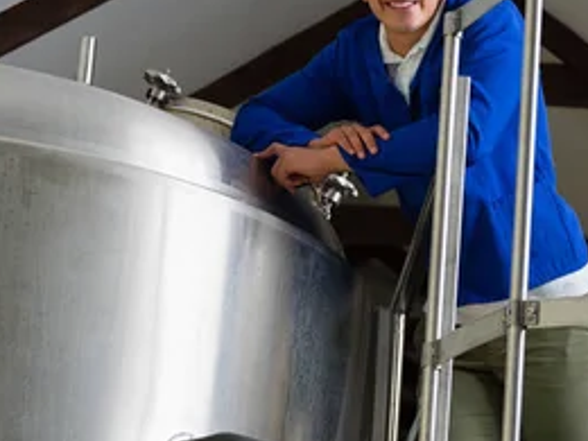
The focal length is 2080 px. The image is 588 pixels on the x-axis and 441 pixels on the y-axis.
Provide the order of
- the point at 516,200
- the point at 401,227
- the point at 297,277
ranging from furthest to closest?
the point at 401,227 → the point at 297,277 → the point at 516,200

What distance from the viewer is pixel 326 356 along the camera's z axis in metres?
3.95

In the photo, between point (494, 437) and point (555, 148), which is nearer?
point (494, 437)

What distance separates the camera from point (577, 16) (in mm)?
8183

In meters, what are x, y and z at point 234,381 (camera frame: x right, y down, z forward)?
(-0.11, 0.29, 3.71)

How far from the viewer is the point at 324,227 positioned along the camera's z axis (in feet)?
13.4

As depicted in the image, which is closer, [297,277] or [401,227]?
[297,277]

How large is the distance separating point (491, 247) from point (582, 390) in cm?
30

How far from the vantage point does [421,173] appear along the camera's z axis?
3.74 metres

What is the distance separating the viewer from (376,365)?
4.12 metres

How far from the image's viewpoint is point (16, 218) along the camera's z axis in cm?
355

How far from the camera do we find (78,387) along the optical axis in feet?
11.5

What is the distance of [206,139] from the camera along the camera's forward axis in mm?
3856

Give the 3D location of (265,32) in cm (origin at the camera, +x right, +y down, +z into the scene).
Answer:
(-11, -74, 822)

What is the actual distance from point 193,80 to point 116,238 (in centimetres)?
476

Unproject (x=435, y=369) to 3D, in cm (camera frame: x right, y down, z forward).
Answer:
(23, 24, 338)

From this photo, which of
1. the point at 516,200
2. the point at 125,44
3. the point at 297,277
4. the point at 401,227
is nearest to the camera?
the point at 516,200

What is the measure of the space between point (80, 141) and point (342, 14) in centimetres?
473

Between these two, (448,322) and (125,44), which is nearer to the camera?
(448,322)

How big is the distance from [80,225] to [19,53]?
12.9ft

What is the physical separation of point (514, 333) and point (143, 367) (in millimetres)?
742

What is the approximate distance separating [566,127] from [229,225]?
514 cm

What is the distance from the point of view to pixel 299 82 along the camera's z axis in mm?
4158
